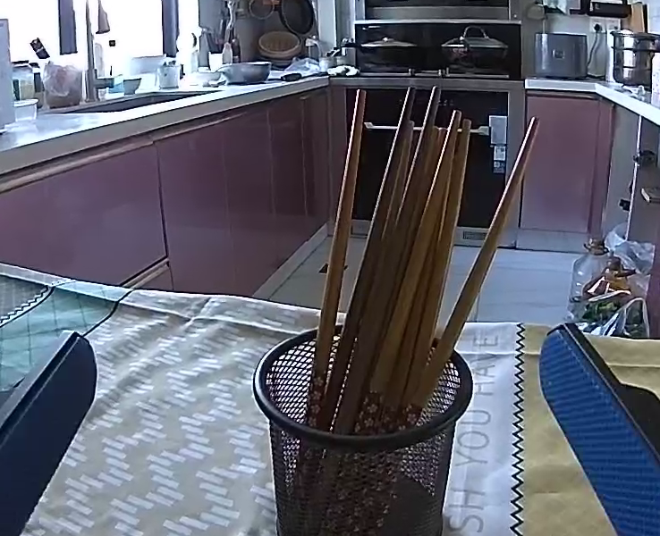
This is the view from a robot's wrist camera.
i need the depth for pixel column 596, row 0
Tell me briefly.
Depth: 2.45 m.
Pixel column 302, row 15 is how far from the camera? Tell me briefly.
Around 2.89 m.
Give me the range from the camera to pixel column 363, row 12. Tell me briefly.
It's roughly 2.80 m from the lens.
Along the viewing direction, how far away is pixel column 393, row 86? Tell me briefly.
Looks like 2.43 m.
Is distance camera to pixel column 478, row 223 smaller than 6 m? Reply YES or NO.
YES
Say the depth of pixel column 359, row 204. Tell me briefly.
About 2.72 m from the camera.
